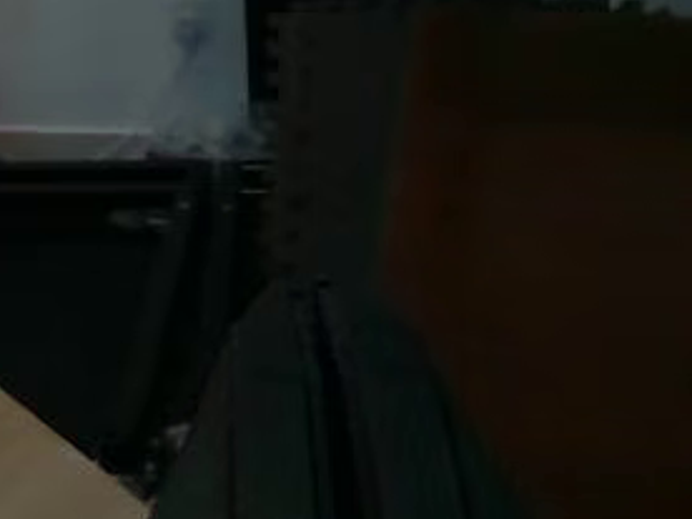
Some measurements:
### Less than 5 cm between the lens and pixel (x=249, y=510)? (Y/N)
N

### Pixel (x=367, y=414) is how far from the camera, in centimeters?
roughly 8.4 cm

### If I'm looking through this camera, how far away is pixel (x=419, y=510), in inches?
roughly 3.0 in

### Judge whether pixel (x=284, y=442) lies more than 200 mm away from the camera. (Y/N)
N

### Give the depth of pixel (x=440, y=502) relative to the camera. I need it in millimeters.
roughly 77 mm

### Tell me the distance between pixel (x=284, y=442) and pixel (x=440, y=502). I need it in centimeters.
roughly 1.2 cm

